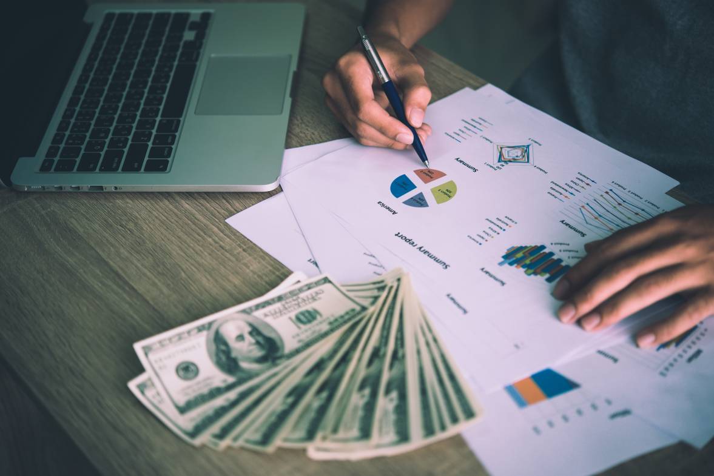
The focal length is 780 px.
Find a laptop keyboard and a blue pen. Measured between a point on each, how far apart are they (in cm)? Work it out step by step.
Laptop keyboard: at (129, 94), depth ≈ 71.1 cm
Blue pen: at (390, 91), depth ≈ 68.0 cm
Difference in the image plane ≈ 23.6 cm
Depth difference = 71.1 − 68.0 = 3.1 cm
Total distance = √(difference in the image plane² + depth difference²) = √(23.6² + 3.1²) = 23.8 cm
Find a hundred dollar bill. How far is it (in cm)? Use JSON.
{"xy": [243, 342], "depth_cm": 54.1}
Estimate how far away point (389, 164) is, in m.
0.68
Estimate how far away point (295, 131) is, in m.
0.71
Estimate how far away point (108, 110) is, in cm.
69.4
